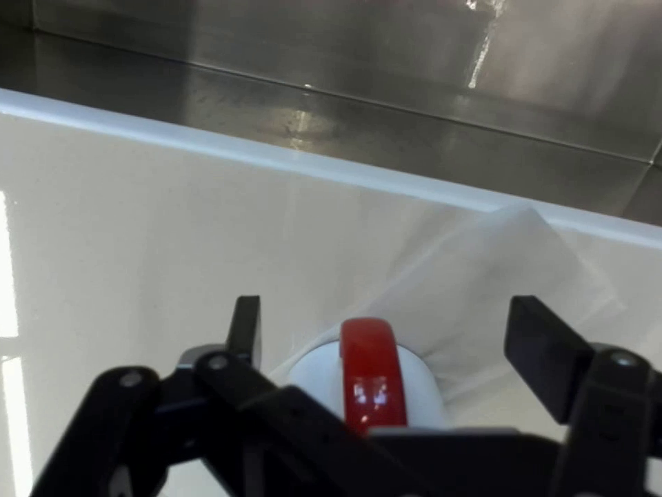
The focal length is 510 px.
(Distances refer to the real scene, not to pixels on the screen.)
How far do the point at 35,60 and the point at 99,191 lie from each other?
0.168 m

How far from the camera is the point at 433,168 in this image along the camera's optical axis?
1.188 feet

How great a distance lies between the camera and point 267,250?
0.663ft

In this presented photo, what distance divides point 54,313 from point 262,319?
92mm

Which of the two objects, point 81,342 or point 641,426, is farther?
point 81,342

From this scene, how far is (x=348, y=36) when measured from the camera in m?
0.324

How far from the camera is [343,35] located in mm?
323

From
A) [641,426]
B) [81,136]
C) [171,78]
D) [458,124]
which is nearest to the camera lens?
[641,426]

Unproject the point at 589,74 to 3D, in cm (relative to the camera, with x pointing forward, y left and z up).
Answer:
(34.0, -16.6, 11.2)

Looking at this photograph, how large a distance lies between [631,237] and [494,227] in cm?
5.4

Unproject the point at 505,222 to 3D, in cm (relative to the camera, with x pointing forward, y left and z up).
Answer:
(19.9, -6.6, 1.0)

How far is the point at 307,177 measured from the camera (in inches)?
7.41

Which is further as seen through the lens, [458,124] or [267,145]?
[458,124]

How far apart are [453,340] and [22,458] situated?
23.1 cm

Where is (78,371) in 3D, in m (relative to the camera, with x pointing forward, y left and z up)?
(0.230, 0.119, -0.058)

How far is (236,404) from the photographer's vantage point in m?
0.098

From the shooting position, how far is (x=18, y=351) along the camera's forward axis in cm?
22.3

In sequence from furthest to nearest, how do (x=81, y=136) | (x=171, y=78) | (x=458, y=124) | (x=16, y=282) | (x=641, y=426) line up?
(x=458, y=124) → (x=171, y=78) → (x=16, y=282) → (x=81, y=136) → (x=641, y=426)

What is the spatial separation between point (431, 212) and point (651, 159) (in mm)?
253

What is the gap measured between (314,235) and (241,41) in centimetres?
18.5

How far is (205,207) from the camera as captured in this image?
19.2 centimetres

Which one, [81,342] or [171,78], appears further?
[171,78]

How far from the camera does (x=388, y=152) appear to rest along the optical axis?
1.173ft
